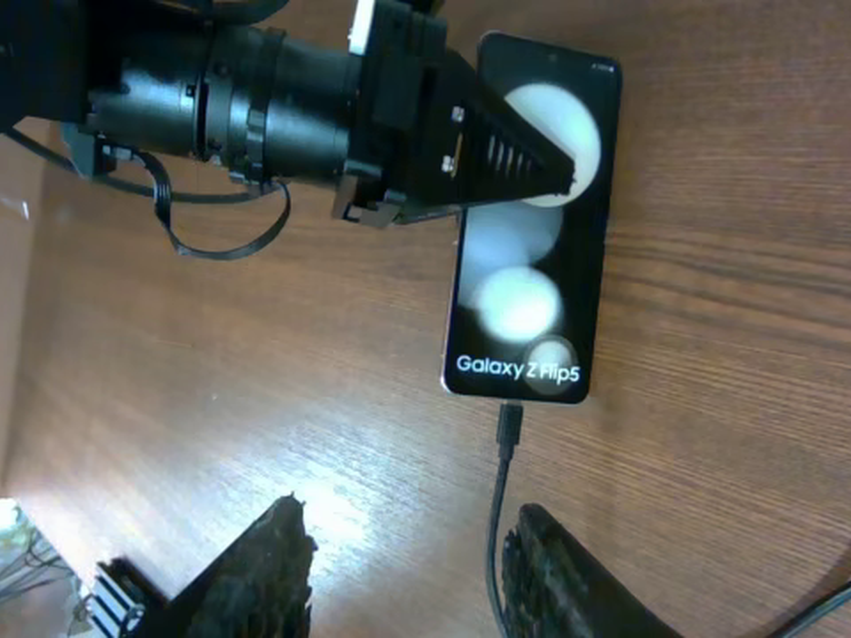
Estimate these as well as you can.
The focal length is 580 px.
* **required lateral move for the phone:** right
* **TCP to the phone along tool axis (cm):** 19
